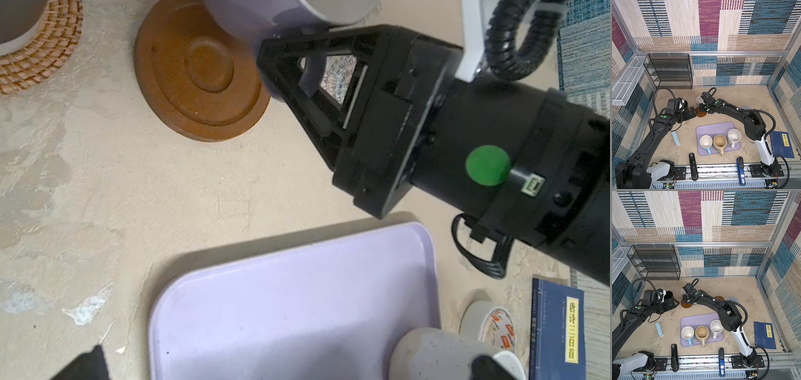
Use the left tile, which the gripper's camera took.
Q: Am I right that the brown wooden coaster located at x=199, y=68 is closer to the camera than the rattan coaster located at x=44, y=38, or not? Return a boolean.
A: False
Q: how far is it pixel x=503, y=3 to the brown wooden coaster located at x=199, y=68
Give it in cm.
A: Approx. 20.8 centimetres.
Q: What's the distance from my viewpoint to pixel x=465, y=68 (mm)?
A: Approx. 143 millimetres.
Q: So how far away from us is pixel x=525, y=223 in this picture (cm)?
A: Approx. 14.7 centimetres.
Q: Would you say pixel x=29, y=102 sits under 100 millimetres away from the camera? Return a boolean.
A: False
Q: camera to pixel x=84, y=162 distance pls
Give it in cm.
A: Approx. 23.3 centimetres.
